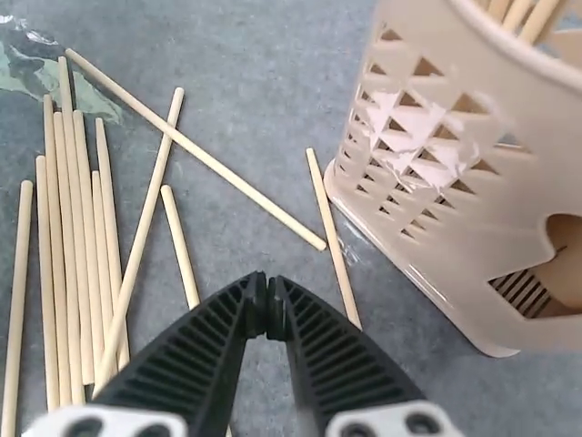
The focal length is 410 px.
Query: Quick one: the spot at 152,225 or the spot at 293,32, which is farther out from the camera?
Result: The spot at 293,32, it's more distant.
Query: What distance is there between the stray chopstick at 331,236 and the spot at 314,266 in millimeters?
Result: I'd say 20 millimetres.
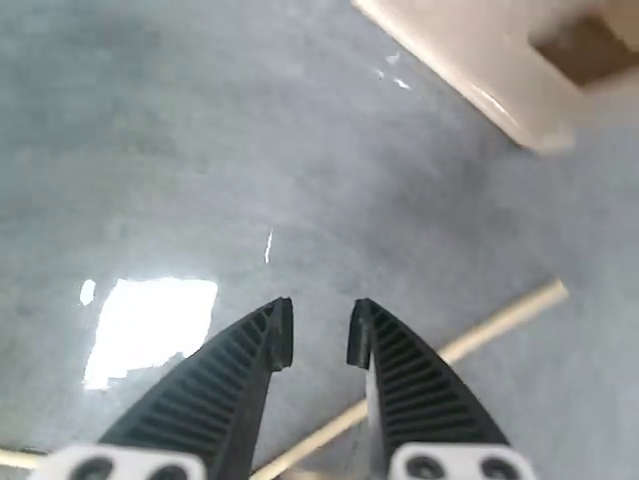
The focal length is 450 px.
Query: Quick one: the spot at 434,371 or the spot at 430,282, which is farther out from the camera?
Result: The spot at 430,282, it's more distant.
Query: What distance is there between the spot at 92,164 and the spot at 147,288 in millimeters?
Result: I'd say 57 millimetres.
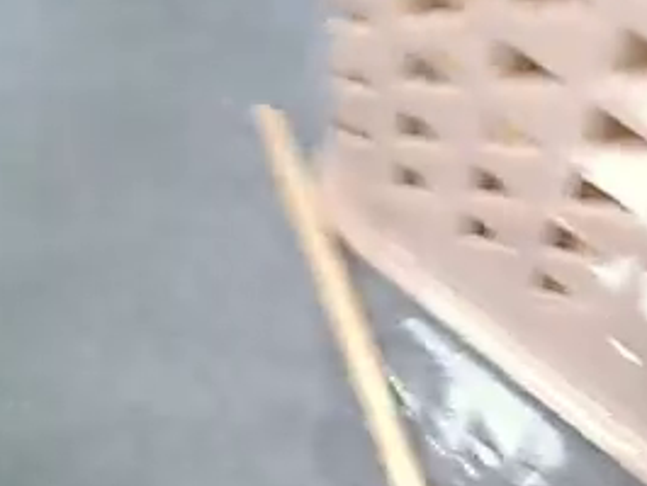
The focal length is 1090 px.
Query: Quick one: the spot at 351,42 or the spot at 307,360, which is farther out from the camera?
Result: The spot at 307,360, it's more distant.
Query: What distance is there between the spot at 351,42 and the loose chopstick at 351,341 in millimeters?
Result: I'd say 65 millimetres.
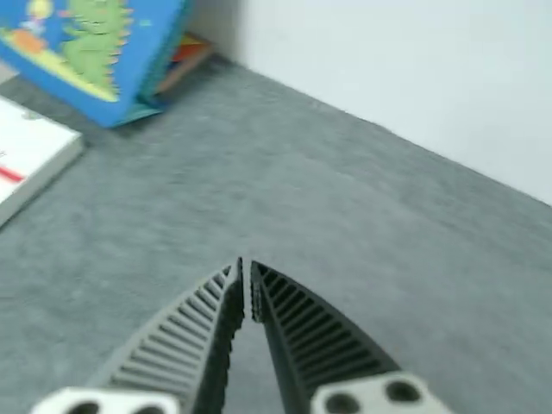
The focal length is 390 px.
Query: Quick one: the blue picture book at 96,44 or the spot at 37,262, which is farther out from the camera?
Result: The blue picture book at 96,44, it's more distant.
Query: What distance is there between the blue picture book at 96,44 and the white wall at 397,60 in millimeters?
Result: I'd say 306 millimetres.
